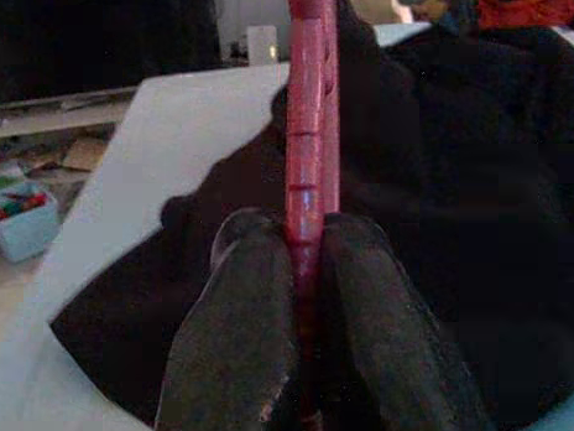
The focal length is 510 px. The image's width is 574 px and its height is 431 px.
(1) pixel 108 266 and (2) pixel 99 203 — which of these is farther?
(2) pixel 99 203

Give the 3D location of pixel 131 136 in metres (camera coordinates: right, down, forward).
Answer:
(-0.159, -0.080, 0.502)

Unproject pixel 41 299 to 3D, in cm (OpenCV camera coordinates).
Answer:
(-13.5, 4.6, 27.1)

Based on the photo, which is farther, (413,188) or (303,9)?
(413,188)

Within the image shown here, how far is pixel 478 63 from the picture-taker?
0.296m

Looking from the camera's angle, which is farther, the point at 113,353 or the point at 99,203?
the point at 99,203

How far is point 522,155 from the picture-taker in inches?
9.59

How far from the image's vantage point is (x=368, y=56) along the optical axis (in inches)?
12.23

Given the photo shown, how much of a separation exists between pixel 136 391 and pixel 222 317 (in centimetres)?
16.8

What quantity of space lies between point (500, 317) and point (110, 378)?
0.163 meters

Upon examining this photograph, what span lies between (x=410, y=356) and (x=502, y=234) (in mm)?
176

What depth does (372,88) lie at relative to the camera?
0.293 metres

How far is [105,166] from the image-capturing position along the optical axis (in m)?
0.434

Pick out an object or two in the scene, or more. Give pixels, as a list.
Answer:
- dark TV (69,10)

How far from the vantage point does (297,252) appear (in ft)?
0.270

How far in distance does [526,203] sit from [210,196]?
171mm

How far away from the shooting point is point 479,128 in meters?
0.264

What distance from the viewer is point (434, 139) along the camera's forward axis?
0.267 metres
